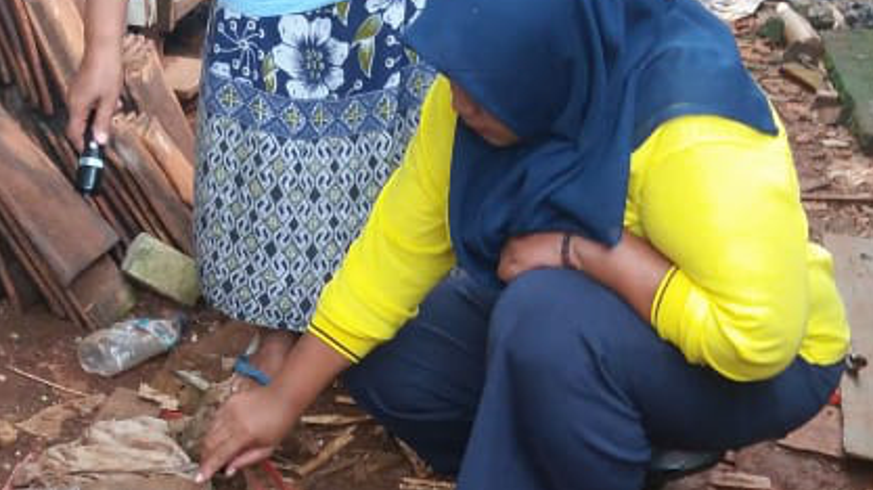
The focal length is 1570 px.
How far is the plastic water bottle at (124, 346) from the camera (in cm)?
408.2
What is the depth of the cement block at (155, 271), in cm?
431.2
